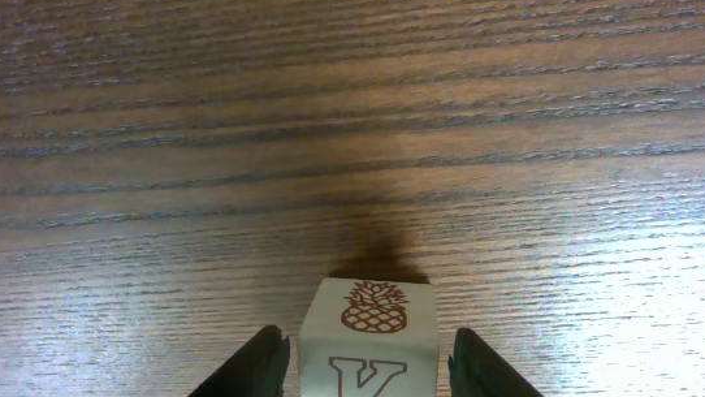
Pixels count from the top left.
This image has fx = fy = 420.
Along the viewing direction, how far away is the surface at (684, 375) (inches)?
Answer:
4.4
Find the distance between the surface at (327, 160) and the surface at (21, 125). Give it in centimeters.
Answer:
8.7
